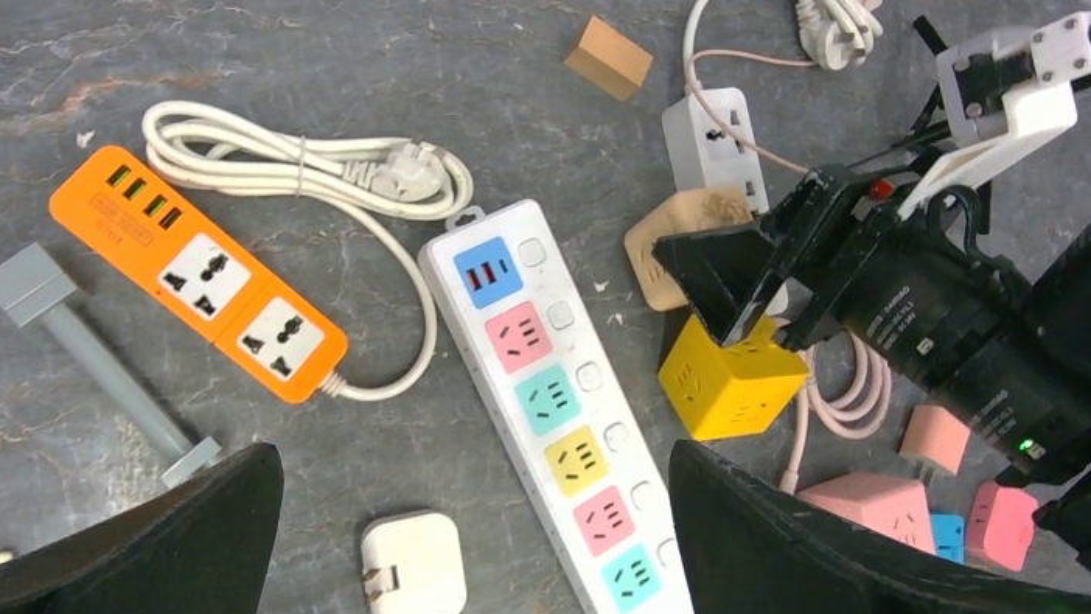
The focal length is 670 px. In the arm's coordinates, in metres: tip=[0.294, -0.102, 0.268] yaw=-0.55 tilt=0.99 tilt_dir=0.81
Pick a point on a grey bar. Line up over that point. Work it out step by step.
Grey bar: at (94, 358)
Spot straight below the gripper: (337, 439)
Error right in the image ≈ -0.124 m
Error up in the image ≈ 0.041 m
Image right, in the arm's axes = (cos(yaw), sin(yaw)) = (cos(-0.55), sin(-0.55)) = (0.853, -0.523)
Image up, in the arm's axes = (-sin(yaw), cos(yaw)) = (0.523, 0.853)
Move = error right · image right + error up · image up = -0.124 · (0.853, -0.523) + 0.041 · (0.523, 0.853) = (-0.084, 0.100) m
Target = tip + move = (0.294, -0.102) + (-0.084, 0.100) = (0.210, -0.002) m
Distance to move = √((-0.084)² + 0.100²) = 0.131 m
Lined up already (within 0.02 m)? 0.131 ≥ 0.02, so no
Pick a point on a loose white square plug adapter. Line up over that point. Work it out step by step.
Loose white square plug adapter: at (412, 571)
Spot straight below the gripper: (337, 439)
Error right in the image ≈ 0.042 m
Error up in the image ≈ -0.076 m
Image right, in the arm's axes = (cos(yaw), sin(yaw)) = (cos(-0.55), sin(-0.55)) = (0.853, -0.523)
Image up, in the arm's axes = (-sin(yaw), cos(yaw)) = (0.523, 0.853)
Move = error right · image right + error up · image up = 0.042 · (0.853, -0.523) + (-0.076) · (0.523, 0.853) = (-0.004, -0.087) m
Target = tip + move = (0.294, -0.102) + (-0.004, -0.087) = (0.290, -0.189) m
Distance to move = √((-0.004)² + (-0.087)²) = 0.087 m
Lined up already (within 0.02 m)? 0.087 ≥ 0.02, so no
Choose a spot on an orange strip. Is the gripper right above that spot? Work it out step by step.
Orange strip: at (201, 297)
Spot straight below the gripper: (337, 439)
Error right in the image ≈ -0.074 m
Error up in the image ≈ 0.073 m
Image right, in the arm's axes = (cos(yaw), sin(yaw)) = (cos(-0.55), sin(-0.55)) = (0.853, -0.523)
Image up, in the arm's axes = (-sin(yaw), cos(yaw)) = (0.523, 0.853)
Move = error right · image right + error up · image up = -0.074 · (0.853, -0.523) + 0.073 · (0.523, 0.853) = (-0.025, 0.101) m
Target = tip + move = (0.294, -0.102) + (-0.025, 0.101) = (0.269, -0.001) m
Distance to move = √((-0.025)² + 0.101²) = 0.104 m
Lined up (within 0.02 m)? 0.104 ≥ 0.02, so no
